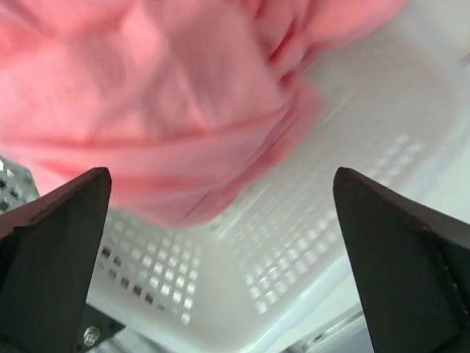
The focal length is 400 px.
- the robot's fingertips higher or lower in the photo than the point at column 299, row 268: higher
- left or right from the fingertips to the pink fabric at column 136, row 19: left
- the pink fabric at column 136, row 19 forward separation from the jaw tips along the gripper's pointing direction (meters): 0.074
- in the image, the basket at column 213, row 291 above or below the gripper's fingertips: below
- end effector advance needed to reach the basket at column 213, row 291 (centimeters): 1.9
